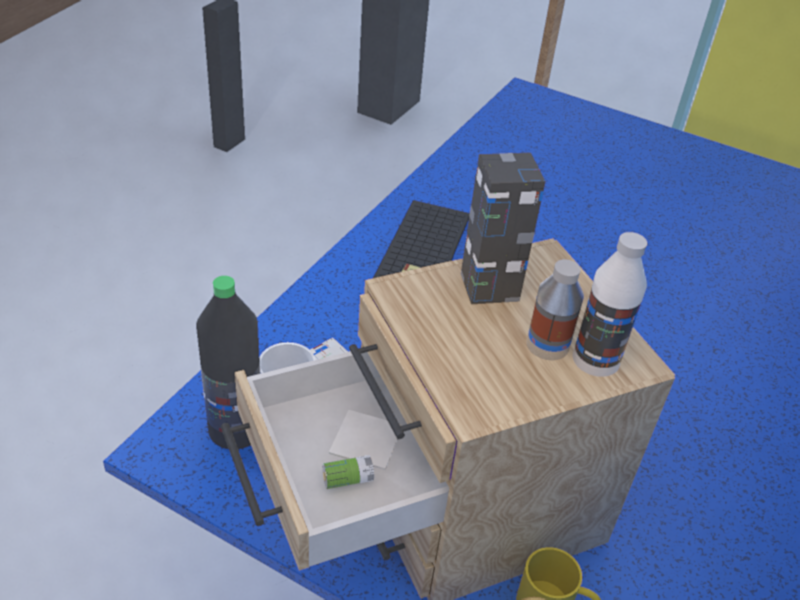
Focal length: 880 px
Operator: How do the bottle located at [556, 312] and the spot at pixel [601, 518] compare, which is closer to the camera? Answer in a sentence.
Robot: The bottle located at [556, 312] sits closer.
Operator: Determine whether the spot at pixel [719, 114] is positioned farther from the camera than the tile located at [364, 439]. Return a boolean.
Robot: true
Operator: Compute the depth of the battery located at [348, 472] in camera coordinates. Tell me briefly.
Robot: Somewhere near 110.5 centimetres.
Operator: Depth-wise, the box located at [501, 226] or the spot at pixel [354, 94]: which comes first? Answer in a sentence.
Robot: It's the box located at [501, 226].
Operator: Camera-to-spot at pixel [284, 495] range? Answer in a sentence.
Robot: The camera is 102.0 centimetres from the spot at pixel [284, 495].
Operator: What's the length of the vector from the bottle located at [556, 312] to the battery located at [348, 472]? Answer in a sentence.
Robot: I'd say 33.0 centimetres.
